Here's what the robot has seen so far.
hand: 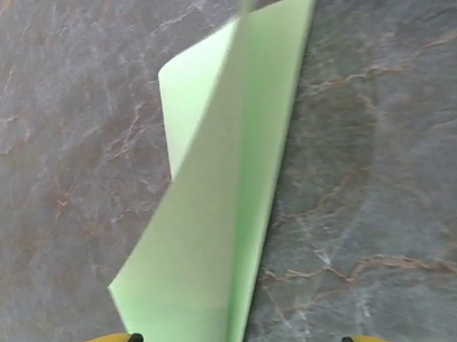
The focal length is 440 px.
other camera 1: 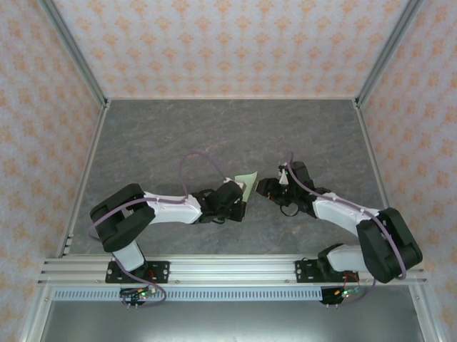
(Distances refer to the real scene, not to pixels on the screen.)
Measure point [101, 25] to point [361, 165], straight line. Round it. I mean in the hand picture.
About 16 cm, straight-line.
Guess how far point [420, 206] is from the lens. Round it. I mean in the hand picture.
Roughly 12 cm.
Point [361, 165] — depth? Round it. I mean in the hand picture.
13 cm or so.
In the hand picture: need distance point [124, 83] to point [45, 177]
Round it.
Around 11 cm.
